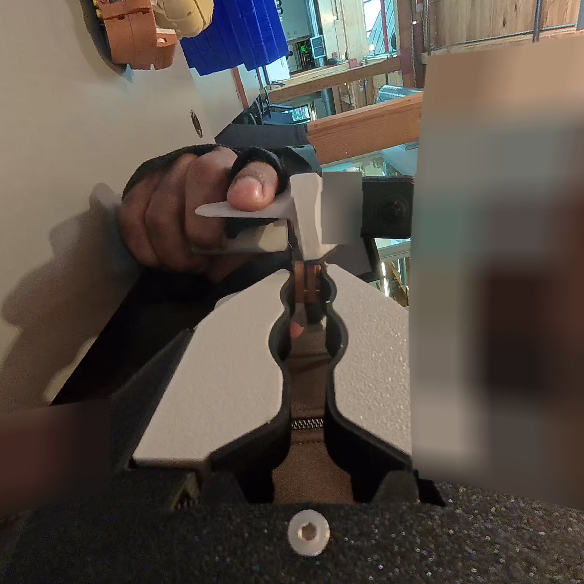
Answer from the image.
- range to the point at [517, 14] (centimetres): 341.2
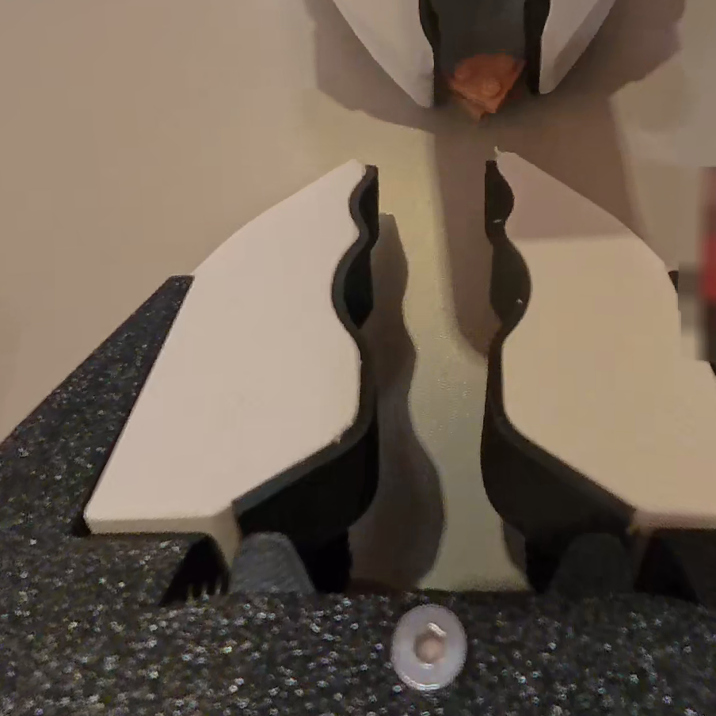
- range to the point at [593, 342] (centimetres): 8.1
